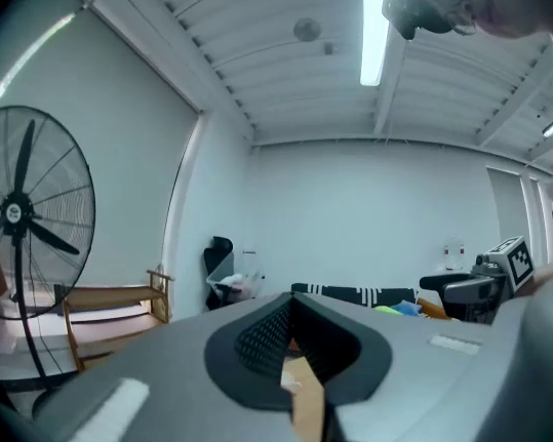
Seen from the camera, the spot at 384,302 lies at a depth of 4.7 ft.
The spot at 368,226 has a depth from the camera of 5.7 ft.
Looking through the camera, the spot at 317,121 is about 6.4 ft away.
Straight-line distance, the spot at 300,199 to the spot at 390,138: 5.5 ft.
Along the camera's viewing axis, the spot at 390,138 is 5.9 ft out.
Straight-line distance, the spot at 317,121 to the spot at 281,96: 2.1 ft.
